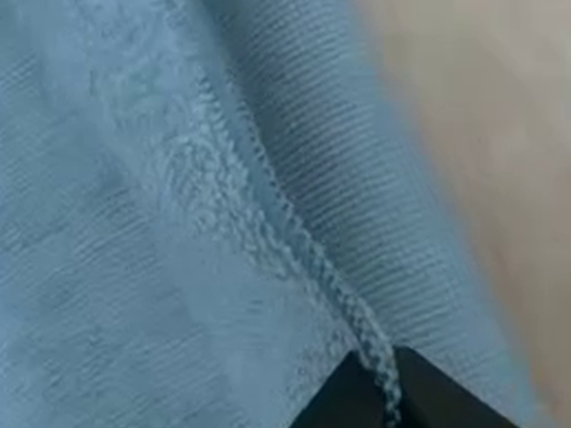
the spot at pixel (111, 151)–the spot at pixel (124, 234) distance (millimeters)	23
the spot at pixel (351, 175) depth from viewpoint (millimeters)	165
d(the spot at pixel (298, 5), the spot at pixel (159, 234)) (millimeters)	67
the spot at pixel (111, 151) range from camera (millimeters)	191
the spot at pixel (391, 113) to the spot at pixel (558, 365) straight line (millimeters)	68
